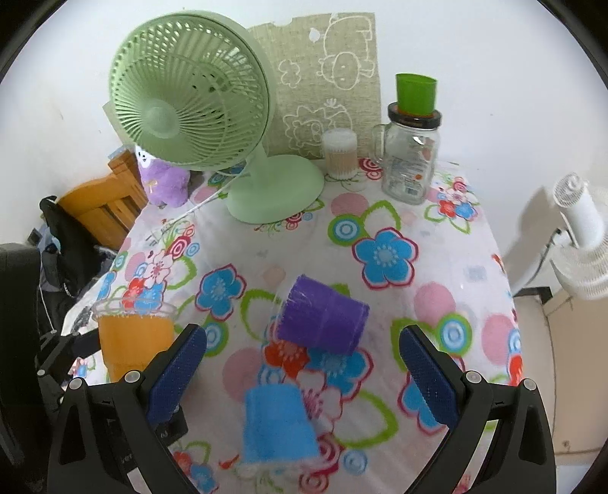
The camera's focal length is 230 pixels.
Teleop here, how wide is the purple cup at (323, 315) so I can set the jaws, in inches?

Maybe 2.8 inches.

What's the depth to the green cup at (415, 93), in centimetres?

The green cup at (415, 93) sits about 19.5 centimetres away.

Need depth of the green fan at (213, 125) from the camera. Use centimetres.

Roughly 18.7 centimetres from the viewpoint.

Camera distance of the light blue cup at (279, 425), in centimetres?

14.6 centimetres from the camera.

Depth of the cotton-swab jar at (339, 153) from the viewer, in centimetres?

Roughly 33.7 centimetres.

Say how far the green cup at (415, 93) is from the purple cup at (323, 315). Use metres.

That's roughly 0.264 metres.

